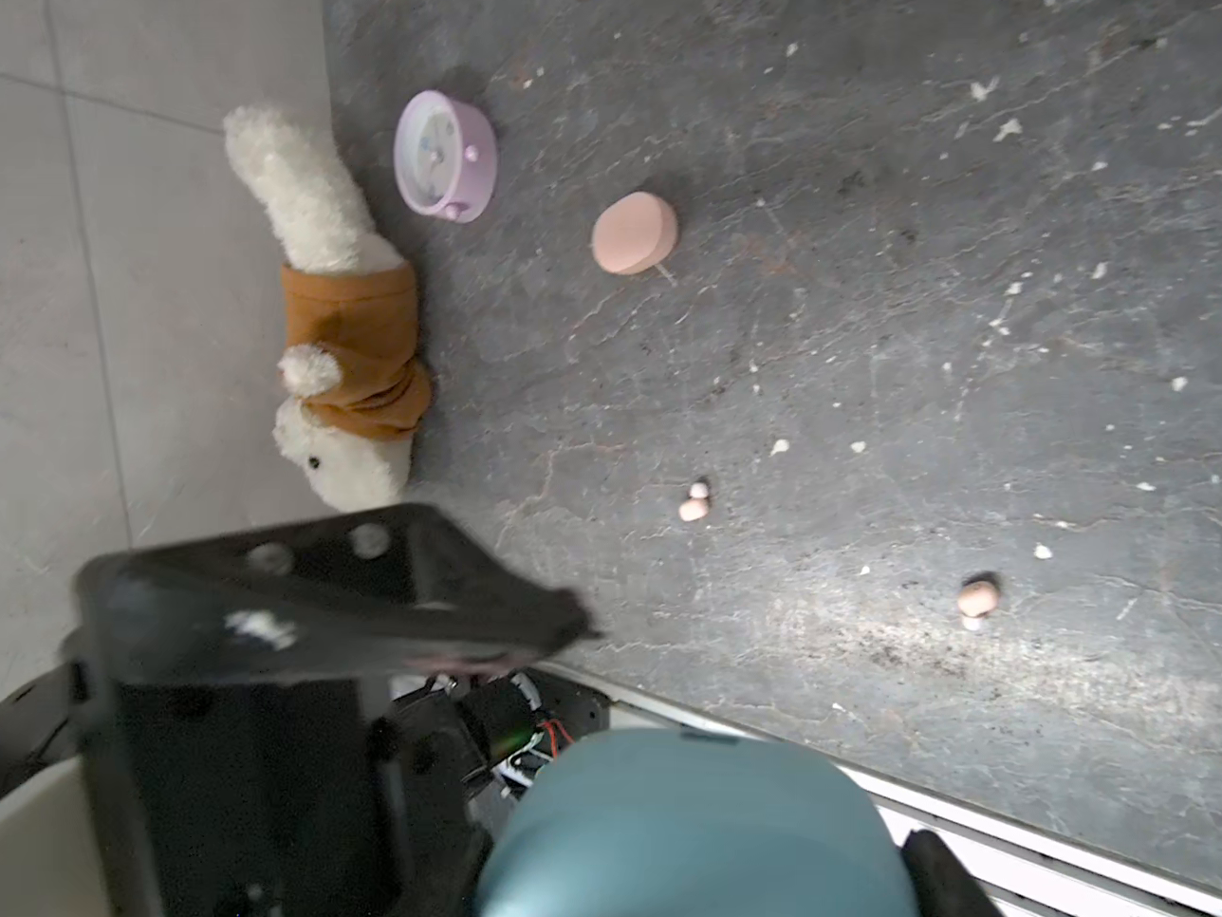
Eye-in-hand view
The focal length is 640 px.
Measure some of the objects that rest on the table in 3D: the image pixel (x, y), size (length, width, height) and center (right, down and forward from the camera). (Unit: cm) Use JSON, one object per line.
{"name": "pink oval object", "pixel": [639, 230], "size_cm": [5.6, 4.2, 2.5], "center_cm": [2.2, -13.9, 44.1]}

